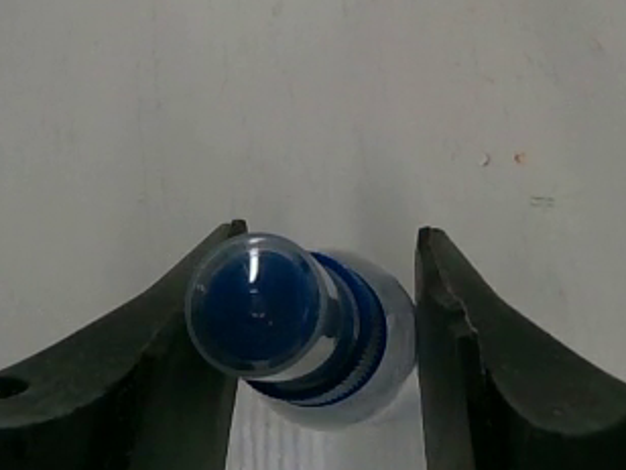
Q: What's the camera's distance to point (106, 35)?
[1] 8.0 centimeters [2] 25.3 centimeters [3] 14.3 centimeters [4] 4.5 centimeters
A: 2
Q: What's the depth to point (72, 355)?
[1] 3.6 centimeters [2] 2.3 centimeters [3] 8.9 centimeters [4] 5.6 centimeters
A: 3
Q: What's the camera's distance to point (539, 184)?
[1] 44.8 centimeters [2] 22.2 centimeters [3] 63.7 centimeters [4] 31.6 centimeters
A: 2
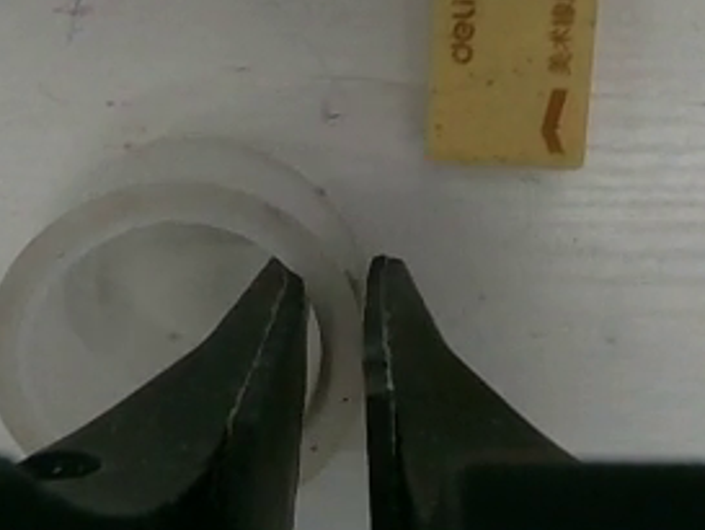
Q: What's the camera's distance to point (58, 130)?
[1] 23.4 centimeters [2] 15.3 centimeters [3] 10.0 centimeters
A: 2
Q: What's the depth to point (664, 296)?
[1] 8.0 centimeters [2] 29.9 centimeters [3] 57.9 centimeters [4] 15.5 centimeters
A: 4
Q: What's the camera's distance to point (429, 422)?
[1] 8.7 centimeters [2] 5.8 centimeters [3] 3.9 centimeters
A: 1
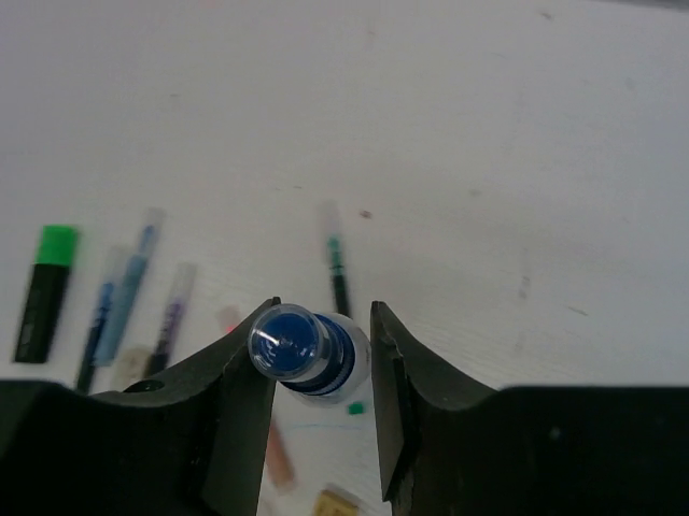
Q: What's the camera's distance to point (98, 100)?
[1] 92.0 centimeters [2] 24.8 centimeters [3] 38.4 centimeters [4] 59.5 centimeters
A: 3
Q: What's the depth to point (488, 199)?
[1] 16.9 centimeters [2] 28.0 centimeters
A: 2
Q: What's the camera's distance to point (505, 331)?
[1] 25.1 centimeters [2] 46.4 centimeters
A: 1
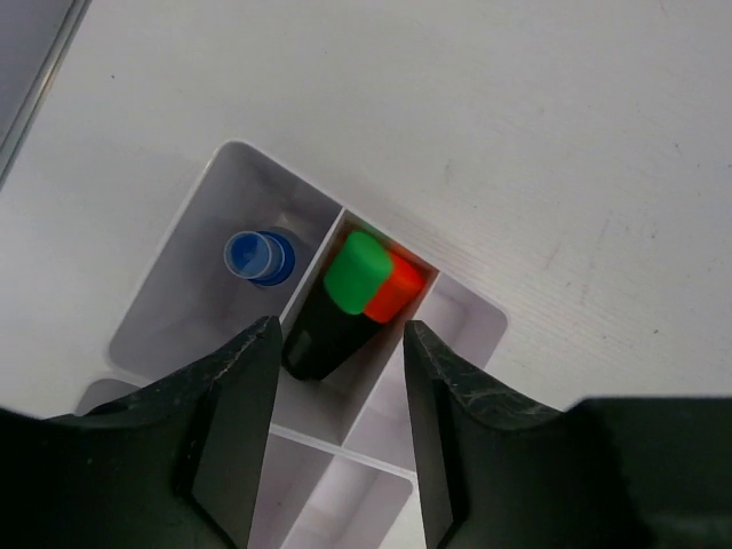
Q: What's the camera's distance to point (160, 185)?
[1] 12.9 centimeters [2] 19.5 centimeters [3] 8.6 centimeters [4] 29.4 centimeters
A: 4
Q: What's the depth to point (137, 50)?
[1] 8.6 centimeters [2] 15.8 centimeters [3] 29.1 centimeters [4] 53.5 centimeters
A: 3
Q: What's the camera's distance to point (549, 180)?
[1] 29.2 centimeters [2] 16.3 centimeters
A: 1
